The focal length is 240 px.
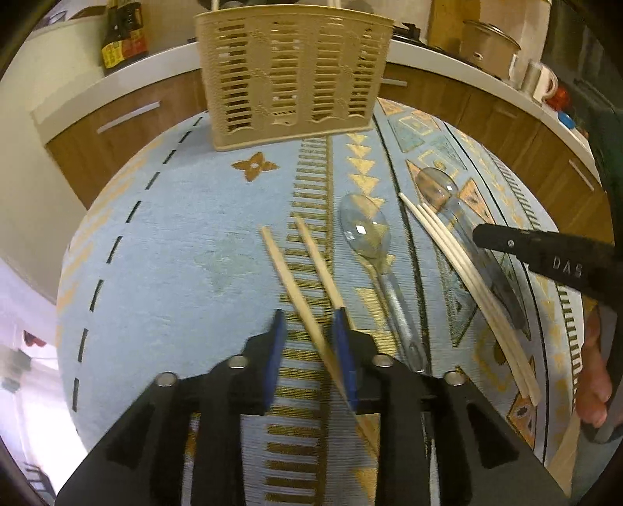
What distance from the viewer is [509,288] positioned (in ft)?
0.497

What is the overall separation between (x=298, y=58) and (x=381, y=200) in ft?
0.492

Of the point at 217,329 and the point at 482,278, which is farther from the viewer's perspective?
the point at 482,278

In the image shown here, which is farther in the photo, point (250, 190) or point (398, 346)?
point (250, 190)

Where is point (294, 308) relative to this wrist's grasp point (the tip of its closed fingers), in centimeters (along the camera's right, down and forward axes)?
(-1.0, -0.5, 0.7)

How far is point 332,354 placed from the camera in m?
0.124

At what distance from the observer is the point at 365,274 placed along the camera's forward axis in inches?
5.98

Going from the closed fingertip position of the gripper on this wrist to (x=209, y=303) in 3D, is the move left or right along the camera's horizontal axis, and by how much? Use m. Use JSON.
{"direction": "left", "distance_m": 0.062}

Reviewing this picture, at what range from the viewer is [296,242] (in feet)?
0.531

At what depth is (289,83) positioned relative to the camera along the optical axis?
17.9cm

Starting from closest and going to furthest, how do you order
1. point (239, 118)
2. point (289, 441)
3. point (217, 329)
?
1. point (289, 441)
2. point (217, 329)
3. point (239, 118)

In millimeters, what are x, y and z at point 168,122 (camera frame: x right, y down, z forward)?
(-266, -251, 331)

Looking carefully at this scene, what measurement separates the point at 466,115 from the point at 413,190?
552mm

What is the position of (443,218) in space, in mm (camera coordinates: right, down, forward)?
(116, -35, 186)

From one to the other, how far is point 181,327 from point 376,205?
0.553 feet

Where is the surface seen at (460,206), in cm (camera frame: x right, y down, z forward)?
(14.6, -5.1, 19.8)

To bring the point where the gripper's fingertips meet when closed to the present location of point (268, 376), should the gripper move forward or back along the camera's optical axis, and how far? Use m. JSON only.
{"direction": "back", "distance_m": 0.057}

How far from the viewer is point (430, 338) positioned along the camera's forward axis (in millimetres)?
130

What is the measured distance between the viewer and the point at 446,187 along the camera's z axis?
0.693 feet

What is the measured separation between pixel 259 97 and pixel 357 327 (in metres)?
0.209

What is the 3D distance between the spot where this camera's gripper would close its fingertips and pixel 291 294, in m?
0.020

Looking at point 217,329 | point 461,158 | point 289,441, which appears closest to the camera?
point 289,441

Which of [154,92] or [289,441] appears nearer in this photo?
[289,441]

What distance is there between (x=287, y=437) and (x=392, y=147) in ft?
0.920

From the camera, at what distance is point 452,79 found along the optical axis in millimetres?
376

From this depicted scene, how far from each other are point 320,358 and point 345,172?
0.522 feet

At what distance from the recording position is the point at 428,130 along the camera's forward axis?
0.935ft
